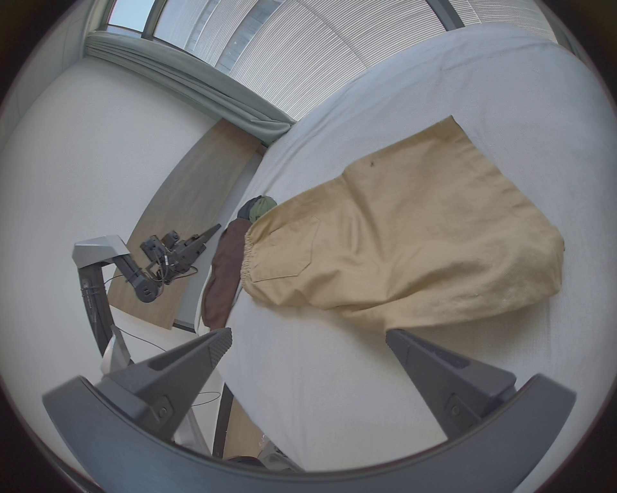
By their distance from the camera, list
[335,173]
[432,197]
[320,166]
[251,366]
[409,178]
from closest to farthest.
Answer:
[432,197] → [409,178] → [251,366] → [335,173] → [320,166]

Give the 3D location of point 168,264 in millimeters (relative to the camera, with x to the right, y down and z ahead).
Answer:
(-319, 41, 312)

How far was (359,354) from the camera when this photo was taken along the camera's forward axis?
153 millimetres

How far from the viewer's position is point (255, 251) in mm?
374

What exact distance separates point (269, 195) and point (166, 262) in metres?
0.418

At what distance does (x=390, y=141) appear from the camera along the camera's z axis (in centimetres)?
25.2

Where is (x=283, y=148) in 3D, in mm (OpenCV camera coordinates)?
(-126, -529, 813)

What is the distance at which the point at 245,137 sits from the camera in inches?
45.98

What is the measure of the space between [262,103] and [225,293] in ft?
4.184

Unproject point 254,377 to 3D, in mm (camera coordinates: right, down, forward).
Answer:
(-98, 238, 250)

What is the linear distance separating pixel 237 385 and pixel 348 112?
32.08 inches

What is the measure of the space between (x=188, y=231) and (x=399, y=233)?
1.029m

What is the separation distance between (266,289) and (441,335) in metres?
0.250

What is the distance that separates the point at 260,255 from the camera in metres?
0.360

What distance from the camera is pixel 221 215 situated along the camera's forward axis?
0.986 metres

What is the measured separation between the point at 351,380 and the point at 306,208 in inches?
10.87

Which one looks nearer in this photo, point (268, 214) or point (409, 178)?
point (409, 178)

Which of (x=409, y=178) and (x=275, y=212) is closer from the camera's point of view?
(x=409, y=178)

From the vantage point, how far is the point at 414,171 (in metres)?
0.178

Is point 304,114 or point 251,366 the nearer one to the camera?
point 251,366

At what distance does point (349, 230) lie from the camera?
8.89 inches

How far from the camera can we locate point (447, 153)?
5.87 inches

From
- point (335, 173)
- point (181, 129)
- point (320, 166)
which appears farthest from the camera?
point (181, 129)
